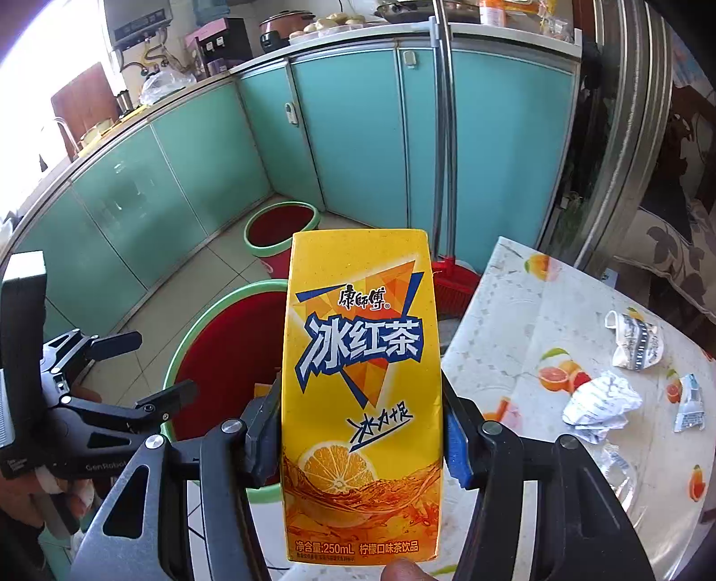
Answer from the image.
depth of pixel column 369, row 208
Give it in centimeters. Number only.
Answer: 98.2
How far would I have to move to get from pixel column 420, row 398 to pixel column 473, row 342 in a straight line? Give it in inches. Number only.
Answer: 8.5
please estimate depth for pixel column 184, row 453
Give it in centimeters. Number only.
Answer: 6.3
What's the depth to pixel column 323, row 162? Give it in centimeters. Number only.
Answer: 95.1
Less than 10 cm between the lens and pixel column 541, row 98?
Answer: no
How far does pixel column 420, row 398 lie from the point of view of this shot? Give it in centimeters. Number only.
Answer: 8.7
